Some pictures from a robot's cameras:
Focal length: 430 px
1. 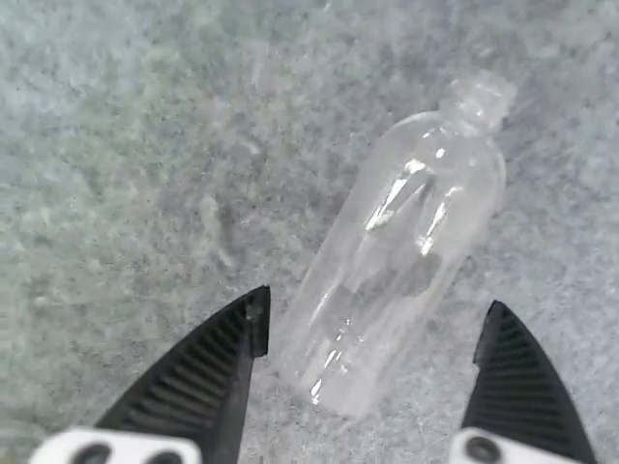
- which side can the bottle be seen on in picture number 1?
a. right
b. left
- a
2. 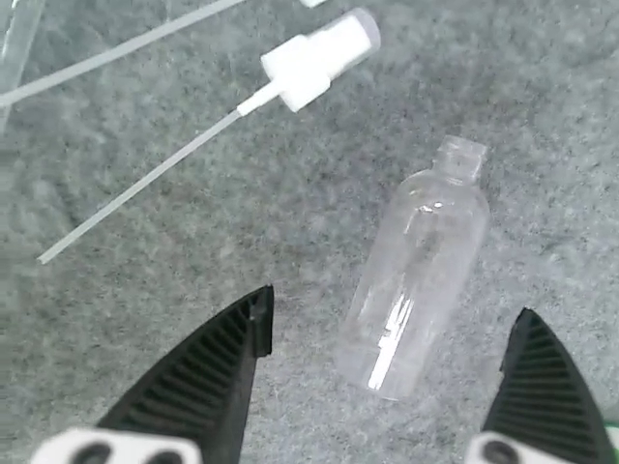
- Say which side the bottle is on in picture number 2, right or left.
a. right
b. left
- a
